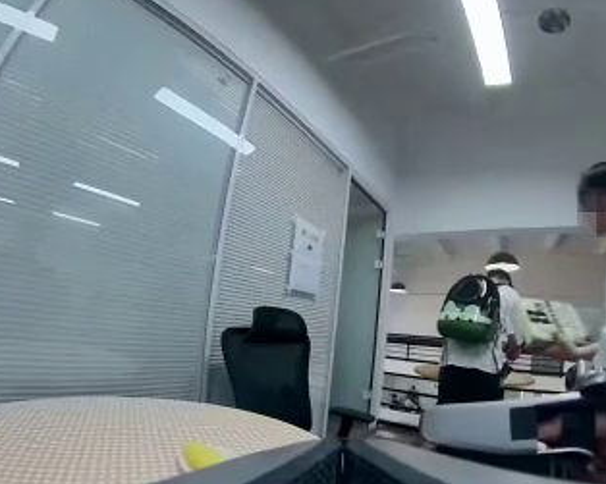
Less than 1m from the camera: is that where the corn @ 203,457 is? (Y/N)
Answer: Y
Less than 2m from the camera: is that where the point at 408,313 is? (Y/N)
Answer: N
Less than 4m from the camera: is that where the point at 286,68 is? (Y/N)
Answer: Y
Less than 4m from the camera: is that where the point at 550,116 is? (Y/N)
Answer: Y
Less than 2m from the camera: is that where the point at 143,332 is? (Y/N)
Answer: Y
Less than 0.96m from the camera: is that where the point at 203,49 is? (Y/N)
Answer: N
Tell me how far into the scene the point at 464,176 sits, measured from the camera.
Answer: 2.73m
